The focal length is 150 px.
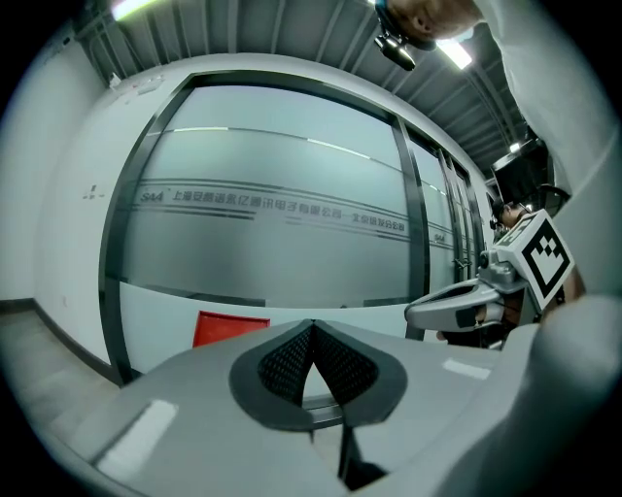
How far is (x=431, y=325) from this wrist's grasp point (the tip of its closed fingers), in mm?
117

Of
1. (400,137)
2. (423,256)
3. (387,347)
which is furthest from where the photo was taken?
(400,137)

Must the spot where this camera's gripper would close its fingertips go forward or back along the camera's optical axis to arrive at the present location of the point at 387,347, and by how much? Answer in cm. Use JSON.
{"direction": "back", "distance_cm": 4.9}

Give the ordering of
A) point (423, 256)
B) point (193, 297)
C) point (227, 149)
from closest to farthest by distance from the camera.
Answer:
point (193, 297), point (227, 149), point (423, 256)

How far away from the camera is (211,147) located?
2.328ft

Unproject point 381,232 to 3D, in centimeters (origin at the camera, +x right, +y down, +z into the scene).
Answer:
(47.4, -10.1, 92.0)

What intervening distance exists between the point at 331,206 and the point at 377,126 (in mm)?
991

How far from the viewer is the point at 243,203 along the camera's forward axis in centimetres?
73.7

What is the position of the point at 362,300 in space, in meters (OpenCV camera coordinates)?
(0.319, 0.328, 0.850)

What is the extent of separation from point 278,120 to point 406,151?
105.6 cm

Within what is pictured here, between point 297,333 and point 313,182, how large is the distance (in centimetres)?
87.5

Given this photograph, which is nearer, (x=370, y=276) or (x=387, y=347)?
(x=387, y=347)

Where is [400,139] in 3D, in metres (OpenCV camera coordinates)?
(0.815, -0.981, 1.020)

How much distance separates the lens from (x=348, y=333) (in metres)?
0.084

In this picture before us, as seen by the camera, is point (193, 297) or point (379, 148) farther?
point (379, 148)

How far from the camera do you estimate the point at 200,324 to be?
1.953 feet

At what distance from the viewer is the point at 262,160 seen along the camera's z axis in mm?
779

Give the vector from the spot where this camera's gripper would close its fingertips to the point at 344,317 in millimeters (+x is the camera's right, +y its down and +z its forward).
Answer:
(194, 365, 699)

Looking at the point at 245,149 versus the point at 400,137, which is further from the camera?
the point at 400,137

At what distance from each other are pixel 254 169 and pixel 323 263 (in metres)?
0.677

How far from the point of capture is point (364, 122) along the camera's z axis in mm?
1002

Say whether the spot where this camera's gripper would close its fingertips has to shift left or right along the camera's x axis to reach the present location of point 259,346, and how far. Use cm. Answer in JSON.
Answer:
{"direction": "left", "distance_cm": 3.6}

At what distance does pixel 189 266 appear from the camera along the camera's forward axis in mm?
644

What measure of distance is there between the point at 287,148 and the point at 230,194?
18.03 inches

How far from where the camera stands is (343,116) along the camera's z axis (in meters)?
0.954

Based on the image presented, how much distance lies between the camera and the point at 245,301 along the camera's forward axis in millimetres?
700

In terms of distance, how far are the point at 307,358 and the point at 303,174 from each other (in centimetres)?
90.5
